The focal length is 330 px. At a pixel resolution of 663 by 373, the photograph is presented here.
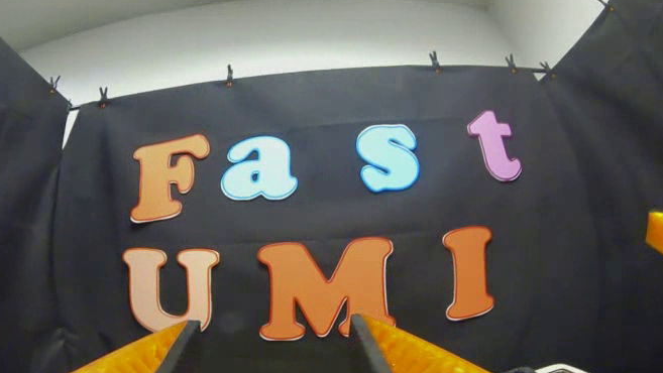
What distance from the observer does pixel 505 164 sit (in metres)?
0.890

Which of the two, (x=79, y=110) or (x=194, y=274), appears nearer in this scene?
(x=194, y=274)

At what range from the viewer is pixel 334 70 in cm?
110.1

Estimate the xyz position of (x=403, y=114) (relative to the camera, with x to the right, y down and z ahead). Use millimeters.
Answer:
(238, -258, 988)

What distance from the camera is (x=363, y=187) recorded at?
878 mm

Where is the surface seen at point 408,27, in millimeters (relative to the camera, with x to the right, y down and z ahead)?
(628, -1298, 2038)

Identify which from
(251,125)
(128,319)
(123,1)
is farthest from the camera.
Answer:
(123,1)

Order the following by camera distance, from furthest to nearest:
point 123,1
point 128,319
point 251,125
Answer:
point 123,1
point 251,125
point 128,319

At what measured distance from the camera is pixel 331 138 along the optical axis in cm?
95.5

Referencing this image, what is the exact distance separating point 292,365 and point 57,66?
3.105 m

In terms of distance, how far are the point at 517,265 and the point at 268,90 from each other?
102.9 cm

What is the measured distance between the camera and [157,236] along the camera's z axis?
812 millimetres

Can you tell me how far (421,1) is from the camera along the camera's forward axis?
85.46 inches

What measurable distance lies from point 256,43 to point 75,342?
2.156 meters

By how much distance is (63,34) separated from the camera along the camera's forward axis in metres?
1.787

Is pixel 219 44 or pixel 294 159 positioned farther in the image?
pixel 219 44

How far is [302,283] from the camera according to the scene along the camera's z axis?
0.756m

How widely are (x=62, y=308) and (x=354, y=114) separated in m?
1.164

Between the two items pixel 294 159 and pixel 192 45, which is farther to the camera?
pixel 192 45

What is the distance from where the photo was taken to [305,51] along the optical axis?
6.355 ft

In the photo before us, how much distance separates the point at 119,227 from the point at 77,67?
7.175 feet

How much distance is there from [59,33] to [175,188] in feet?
8.638

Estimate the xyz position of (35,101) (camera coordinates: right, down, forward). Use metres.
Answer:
(-1.135, -0.381, 0.797)
